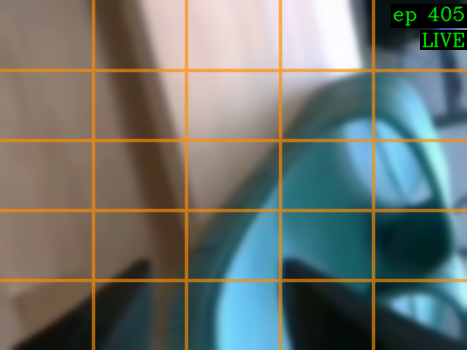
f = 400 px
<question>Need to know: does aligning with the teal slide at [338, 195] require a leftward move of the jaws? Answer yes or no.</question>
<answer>no</answer>
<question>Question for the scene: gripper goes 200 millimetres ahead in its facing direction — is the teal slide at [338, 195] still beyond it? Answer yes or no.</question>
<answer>no</answer>
